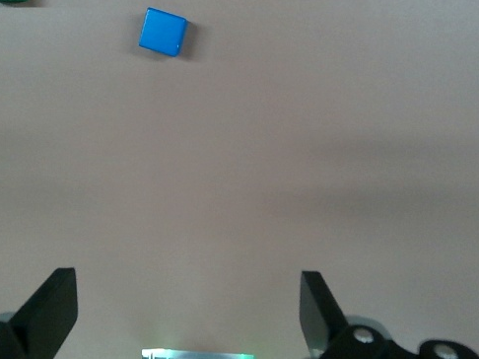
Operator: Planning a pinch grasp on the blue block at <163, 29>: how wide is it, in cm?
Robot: 5.2
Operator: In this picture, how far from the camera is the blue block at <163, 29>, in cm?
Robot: 47.8
